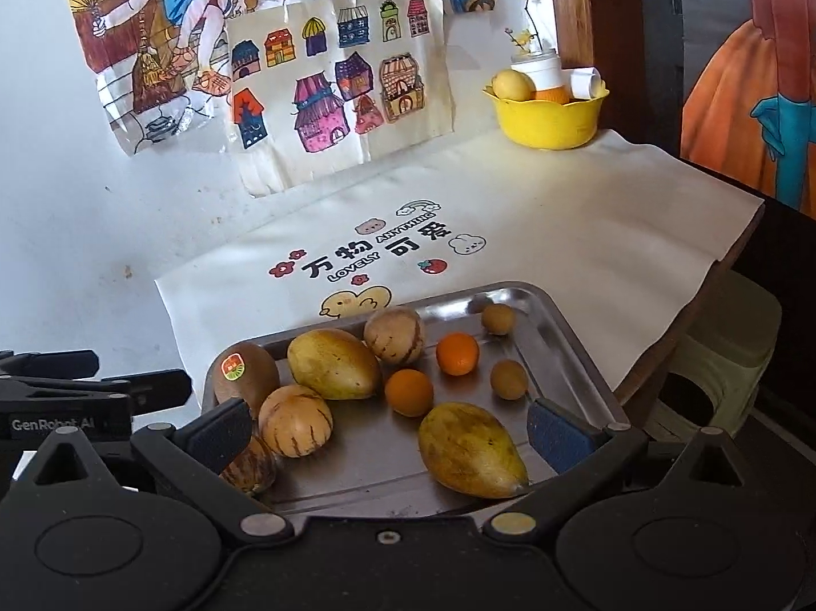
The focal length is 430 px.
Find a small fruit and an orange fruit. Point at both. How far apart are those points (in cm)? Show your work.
Small fruit: pixel (509, 380), depth ≈ 29.3 cm
Orange fruit: pixel (408, 391), depth ≈ 29.5 cm
Difference in the image plane ≈ 7.3 cm
Depth difference = 29.5 - 29.3 = 0.2 cm
Straight-line distance = √(difference in the image plane² + depth difference²) = √(7.3² + 0.2²) = 7.3 cm
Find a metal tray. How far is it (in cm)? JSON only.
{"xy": [370, 470], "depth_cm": 27.5}
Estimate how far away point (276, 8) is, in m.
0.442
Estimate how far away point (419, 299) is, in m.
0.416
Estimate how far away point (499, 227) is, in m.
0.491
